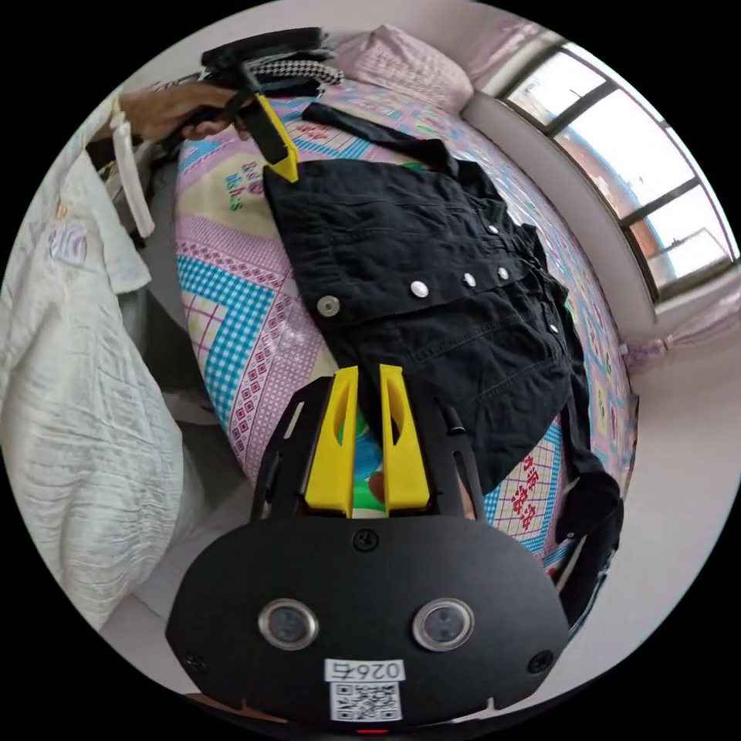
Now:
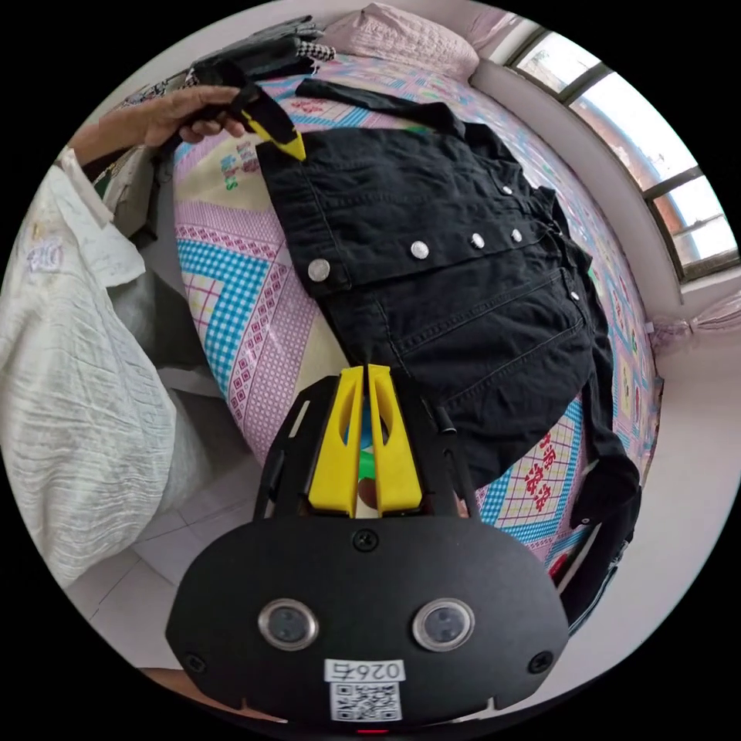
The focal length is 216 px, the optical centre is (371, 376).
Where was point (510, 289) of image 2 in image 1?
[497, 322]
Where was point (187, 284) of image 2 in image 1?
[187, 305]
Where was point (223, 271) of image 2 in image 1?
[226, 296]
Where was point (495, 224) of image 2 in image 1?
[484, 263]
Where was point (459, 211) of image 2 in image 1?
[453, 252]
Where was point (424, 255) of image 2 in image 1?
[423, 294]
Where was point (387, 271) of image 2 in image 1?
[390, 309]
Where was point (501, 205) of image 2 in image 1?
[488, 245]
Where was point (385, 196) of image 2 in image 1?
[387, 234]
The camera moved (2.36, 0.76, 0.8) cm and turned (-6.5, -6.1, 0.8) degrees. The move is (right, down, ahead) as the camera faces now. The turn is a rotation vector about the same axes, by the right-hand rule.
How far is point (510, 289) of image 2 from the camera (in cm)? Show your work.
Same point in image 1: (497, 322)
Lens distortion: too large to triangulate
Depth by eye ≈ 22.0 cm
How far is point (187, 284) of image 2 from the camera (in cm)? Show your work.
Same point in image 1: (187, 305)
Lens distortion: too large to triangulate
Depth by eye ≈ 15.9 cm
